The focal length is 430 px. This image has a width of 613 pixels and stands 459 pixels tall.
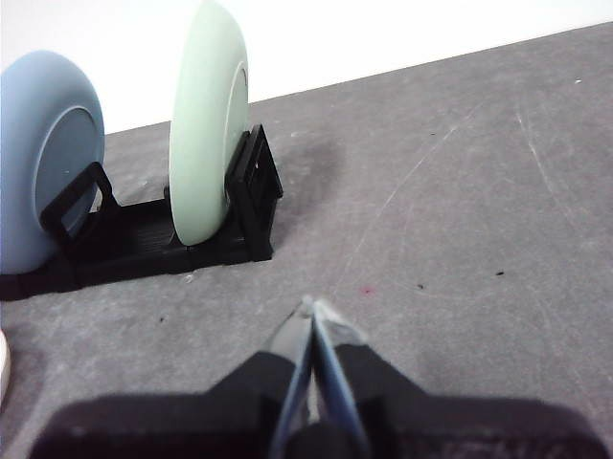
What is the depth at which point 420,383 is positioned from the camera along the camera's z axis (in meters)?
0.24

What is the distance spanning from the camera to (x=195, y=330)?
31.6 cm

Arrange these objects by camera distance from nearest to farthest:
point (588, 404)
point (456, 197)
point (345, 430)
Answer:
1. point (345, 430)
2. point (588, 404)
3. point (456, 197)

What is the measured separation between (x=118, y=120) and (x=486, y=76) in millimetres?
628

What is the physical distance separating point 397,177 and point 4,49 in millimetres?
722

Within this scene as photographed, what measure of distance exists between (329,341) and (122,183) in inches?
22.28

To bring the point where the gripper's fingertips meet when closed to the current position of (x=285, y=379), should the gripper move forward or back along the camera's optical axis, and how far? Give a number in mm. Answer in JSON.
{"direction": "back", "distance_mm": 50}

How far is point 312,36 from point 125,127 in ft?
1.25

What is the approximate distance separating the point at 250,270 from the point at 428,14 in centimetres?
54.2

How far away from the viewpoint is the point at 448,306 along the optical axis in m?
0.28

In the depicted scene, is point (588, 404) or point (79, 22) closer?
point (588, 404)

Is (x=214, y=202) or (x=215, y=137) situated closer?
(x=215, y=137)

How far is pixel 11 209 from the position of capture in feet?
1.07

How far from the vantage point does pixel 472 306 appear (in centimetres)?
27.4

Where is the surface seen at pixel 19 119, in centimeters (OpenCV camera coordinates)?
(-21.2, -7.9, 31.2)

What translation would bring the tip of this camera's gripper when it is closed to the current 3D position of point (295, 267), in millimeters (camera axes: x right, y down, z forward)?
(-15, 6, 217)

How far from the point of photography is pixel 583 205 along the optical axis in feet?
1.08

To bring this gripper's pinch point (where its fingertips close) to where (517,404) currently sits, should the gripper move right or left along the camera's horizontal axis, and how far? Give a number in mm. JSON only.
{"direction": "right", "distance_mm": 27}

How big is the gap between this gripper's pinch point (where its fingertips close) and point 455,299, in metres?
0.18

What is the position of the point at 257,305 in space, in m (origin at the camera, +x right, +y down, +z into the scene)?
(-0.043, 0.058, 0.323)

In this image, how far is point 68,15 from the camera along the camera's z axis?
0.70 metres

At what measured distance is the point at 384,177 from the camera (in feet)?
1.43

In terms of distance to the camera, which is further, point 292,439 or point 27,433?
point 27,433

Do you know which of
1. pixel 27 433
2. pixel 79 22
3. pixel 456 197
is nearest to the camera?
pixel 27 433

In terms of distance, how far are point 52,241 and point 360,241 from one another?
10.51 inches

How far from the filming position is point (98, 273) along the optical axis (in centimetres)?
38.7

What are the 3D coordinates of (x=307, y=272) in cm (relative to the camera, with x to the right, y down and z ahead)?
(-0.5, 3.5, 34.2)
